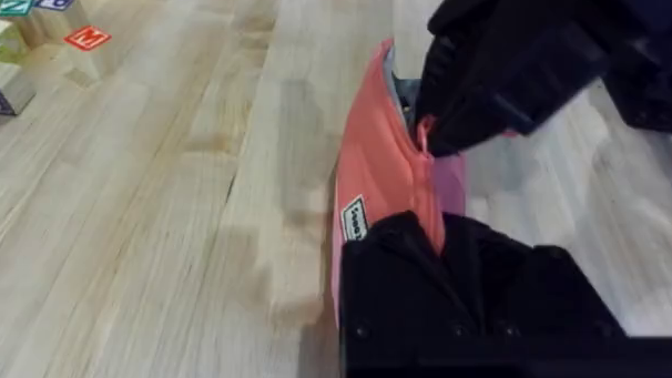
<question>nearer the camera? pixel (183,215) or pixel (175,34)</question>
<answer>Pixel (183,215)</answer>
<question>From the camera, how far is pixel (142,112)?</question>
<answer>34.8 centimeters</answer>
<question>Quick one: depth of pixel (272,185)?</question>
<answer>32.0 centimeters</answer>
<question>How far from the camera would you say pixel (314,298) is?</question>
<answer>26.8 centimeters</answer>
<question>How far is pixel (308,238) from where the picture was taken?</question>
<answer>29.5 centimeters</answer>
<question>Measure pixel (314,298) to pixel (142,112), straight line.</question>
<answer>22.2 centimeters</answer>
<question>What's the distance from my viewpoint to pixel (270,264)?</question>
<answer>27.9 centimeters</answer>
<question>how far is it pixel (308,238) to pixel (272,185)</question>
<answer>5.6 centimeters</answer>
